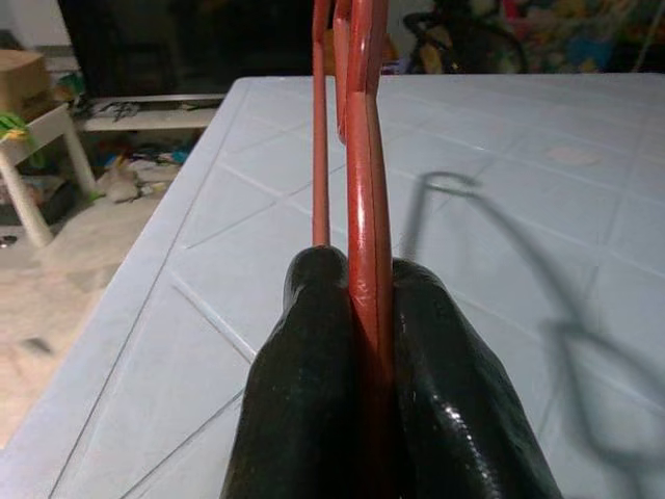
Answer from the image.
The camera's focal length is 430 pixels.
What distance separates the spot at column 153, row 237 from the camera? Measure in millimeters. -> 293 millimeters
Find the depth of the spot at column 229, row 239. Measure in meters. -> 0.289 meters
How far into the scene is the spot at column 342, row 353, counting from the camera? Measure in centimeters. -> 6.1 centimeters
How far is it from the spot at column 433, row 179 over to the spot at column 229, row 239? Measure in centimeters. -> 18.7 centimeters
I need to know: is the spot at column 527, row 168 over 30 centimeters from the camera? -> Yes
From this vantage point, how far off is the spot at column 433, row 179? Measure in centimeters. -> 37.2 centimeters
